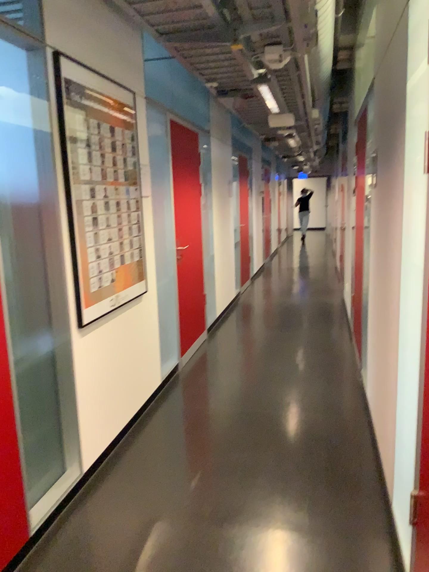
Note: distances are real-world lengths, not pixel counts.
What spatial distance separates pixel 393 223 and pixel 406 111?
489mm

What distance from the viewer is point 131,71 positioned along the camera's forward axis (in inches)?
116

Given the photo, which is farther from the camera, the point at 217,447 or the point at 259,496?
the point at 217,447

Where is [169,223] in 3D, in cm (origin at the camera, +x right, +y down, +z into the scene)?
(-35, -46, 384)

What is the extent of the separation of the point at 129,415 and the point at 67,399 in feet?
2.56

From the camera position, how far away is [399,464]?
76.1 inches

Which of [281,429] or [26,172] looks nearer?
[26,172]

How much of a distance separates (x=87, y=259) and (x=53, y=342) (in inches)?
17.4

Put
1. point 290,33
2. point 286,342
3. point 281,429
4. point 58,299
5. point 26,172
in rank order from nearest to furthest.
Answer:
point 26,172, point 58,299, point 290,33, point 281,429, point 286,342

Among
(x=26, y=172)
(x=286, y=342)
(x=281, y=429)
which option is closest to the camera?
(x=26, y=172)

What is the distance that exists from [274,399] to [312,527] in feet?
4.40

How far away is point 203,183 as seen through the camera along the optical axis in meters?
4.84

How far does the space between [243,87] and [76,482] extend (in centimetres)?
312

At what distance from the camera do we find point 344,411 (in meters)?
3.20

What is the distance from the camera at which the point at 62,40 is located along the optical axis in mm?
2221

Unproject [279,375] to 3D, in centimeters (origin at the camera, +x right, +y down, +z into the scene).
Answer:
(54, 79, 389)

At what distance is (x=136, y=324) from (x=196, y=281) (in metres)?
1.65

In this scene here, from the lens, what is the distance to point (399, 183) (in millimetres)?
2016

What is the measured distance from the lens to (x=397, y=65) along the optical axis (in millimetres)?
1812

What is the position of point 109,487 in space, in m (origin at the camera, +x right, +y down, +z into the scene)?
(-0.54, 1.07, 2.44)

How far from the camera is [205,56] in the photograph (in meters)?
2.88

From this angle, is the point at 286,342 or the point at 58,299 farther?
the point at 286,342

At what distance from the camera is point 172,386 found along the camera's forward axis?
3727 millimetres
